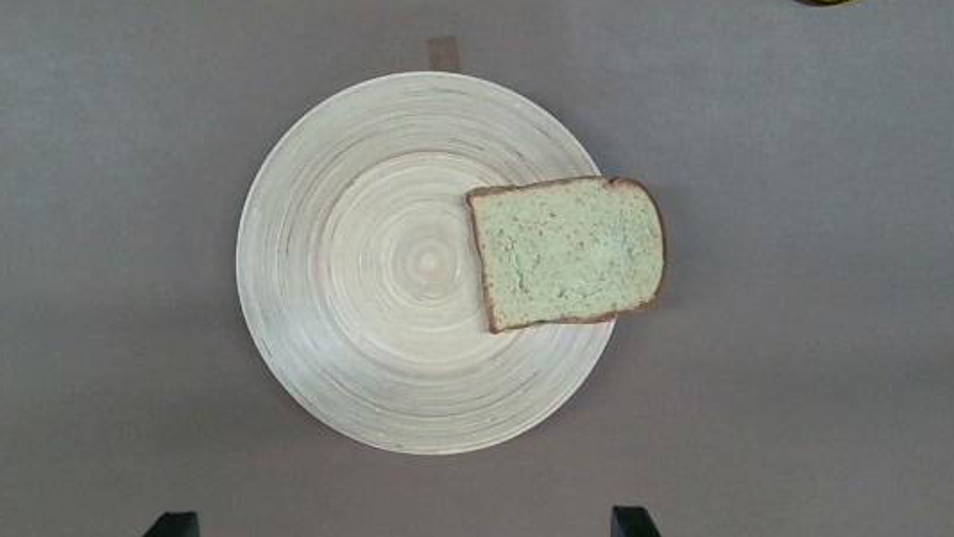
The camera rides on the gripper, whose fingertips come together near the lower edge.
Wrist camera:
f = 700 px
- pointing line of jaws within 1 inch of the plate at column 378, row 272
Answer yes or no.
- No
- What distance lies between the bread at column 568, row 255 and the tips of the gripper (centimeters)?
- The gap is 38.1 centimeters.
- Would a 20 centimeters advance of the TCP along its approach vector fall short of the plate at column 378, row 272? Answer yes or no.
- Yes
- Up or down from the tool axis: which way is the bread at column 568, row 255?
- Move up.
